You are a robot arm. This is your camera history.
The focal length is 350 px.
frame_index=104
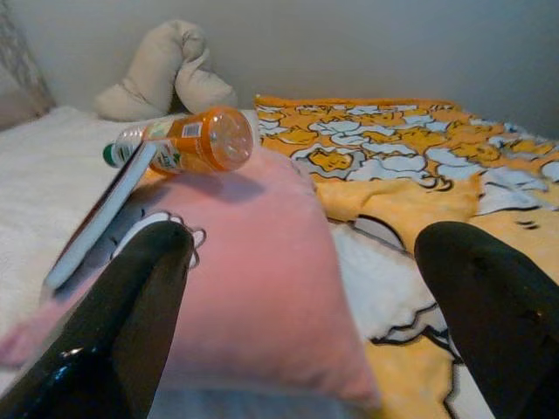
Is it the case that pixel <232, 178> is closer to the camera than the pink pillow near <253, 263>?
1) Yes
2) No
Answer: 2
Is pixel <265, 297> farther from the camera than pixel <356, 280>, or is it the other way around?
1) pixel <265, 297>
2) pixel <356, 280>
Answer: 2
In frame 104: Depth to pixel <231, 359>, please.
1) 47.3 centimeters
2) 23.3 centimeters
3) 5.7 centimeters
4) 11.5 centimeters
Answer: 2
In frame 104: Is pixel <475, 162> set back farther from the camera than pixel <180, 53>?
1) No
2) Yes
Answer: 1
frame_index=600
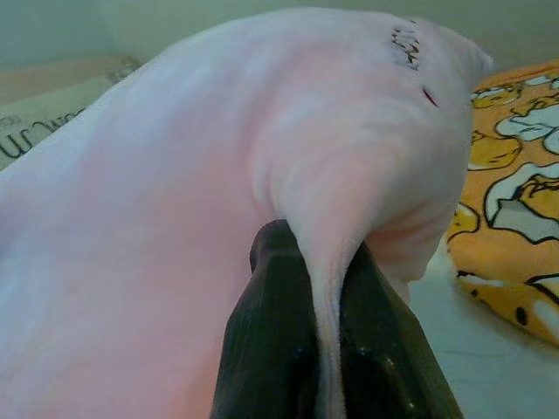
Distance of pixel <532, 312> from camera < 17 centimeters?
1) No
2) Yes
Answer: 1
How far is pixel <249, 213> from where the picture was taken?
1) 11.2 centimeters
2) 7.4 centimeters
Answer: 1
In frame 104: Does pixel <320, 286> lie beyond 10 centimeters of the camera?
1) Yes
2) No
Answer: 1
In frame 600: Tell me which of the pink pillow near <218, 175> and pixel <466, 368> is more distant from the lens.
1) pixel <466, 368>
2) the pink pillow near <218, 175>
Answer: 1
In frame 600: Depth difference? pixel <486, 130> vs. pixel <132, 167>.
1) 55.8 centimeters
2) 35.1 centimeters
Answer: 1
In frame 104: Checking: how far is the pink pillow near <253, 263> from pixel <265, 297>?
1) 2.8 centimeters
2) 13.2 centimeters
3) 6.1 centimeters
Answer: 1
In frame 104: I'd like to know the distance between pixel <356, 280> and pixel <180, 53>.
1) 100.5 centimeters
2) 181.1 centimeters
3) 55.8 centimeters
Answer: 1
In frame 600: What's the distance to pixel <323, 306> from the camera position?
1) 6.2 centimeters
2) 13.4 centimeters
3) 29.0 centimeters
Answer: 1
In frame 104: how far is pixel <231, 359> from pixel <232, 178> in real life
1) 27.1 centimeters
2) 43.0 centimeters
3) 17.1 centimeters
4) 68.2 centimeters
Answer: 3
